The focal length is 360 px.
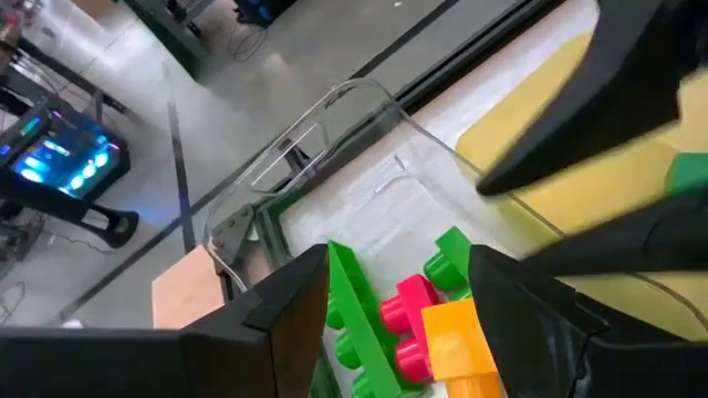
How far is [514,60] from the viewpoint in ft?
1.11

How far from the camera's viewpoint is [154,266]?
5.841 ft

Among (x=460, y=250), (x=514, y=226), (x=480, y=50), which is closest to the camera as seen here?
(x=460, y=250)

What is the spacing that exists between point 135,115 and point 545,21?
3122mm

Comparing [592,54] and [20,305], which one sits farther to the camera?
[20,305]

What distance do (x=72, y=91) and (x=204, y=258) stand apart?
3.20m

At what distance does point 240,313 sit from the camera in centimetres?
6.6

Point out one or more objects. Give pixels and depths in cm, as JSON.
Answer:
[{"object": "long green brick", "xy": [354, 322], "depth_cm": 24.6}]

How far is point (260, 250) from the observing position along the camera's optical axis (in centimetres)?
35.4

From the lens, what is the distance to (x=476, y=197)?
29.3cm

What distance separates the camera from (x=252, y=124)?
1951 mm

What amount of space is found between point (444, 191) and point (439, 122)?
0.08m

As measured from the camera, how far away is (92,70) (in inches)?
132.91

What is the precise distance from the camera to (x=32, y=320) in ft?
7.00

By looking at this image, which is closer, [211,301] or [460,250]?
[460,250]

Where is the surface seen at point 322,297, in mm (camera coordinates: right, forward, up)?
(-9, 94, -25)

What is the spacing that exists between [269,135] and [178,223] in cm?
65.8

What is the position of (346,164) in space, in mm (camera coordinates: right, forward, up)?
(-11, 379, 40)
